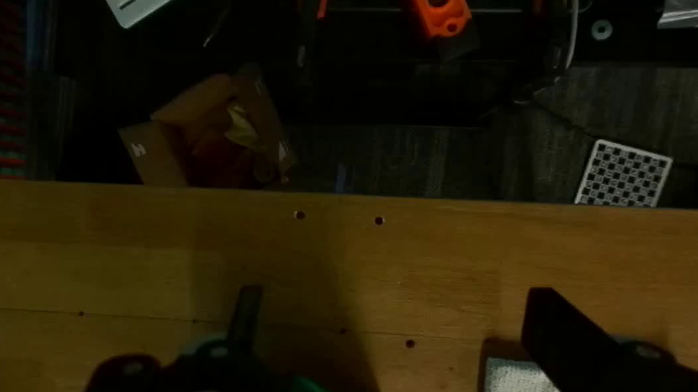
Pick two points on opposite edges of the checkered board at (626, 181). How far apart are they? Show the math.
Physical size ≈ 20.7 cm
Opposite edges: (584, 170), (662, 191)
Apparent size = √((662 − 584)² + (191 − 170)²) = 81 px
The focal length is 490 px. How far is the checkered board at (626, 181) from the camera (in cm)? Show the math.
Distance = focal length × physical size / apparent size = 490 × 20.7 / 81 = 125.2 cm
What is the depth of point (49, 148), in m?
1.471
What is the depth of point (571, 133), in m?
1.318
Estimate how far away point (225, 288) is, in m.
0.517
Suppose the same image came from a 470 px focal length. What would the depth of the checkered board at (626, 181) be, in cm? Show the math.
Distance = focal length × physical size / apparent size = 470 × 20.7 / 81 = 120.1 cm
